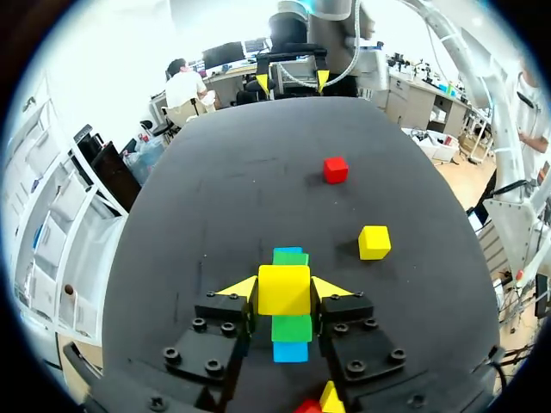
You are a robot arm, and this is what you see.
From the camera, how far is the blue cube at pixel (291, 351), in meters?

0.124 meters

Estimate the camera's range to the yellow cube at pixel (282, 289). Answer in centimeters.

9.6 centimeters

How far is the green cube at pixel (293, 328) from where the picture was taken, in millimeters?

116 millimeters

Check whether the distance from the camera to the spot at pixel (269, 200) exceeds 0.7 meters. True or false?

False

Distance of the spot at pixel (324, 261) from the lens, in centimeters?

20.7 centimeters

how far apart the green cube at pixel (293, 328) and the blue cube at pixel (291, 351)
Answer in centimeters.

3.6 centimeters

